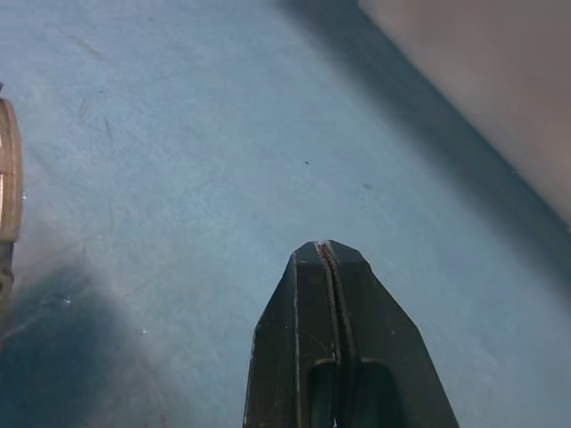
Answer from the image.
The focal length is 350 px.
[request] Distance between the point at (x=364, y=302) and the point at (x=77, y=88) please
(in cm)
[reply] My estimate is 23.9 cm.
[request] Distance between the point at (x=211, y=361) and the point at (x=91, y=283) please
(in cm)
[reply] My estimate is 6.8 cm.
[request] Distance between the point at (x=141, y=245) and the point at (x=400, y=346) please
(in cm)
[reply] My estimate is 15.7 cm.
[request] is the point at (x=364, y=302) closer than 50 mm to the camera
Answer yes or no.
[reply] no
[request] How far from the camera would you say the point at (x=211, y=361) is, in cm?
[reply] Somewhere near 17.2 cm.
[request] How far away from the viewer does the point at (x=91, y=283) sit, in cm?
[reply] That's 16.6 cm.
